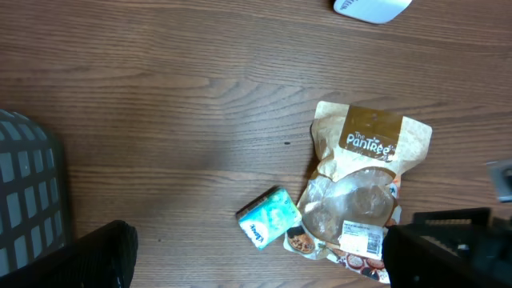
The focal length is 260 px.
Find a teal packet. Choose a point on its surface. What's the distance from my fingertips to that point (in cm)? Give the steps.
Where the fingertips would meet: pixel (255, 236), depth ~ 9.5 cm
Teal packet: pixel (270, 214), depth ~ 34.2 cm
Forward = object depth - fingertip depth = 34.2 - 9.5 = 24.7 cm
Right of the fingertips ~ 1.8 cm
Down from the fingertips ~ 5.8 cm
Distance = sqrt(forward**2 + right**2 + down**2) = sqrt(24.7**2 + 1.8**2 + 5.8**2) = 25.4 cm
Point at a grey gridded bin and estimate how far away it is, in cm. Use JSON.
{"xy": [34, 207], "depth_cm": 23.3}
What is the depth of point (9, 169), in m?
0.206
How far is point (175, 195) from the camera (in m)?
0.347
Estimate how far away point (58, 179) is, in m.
0.293
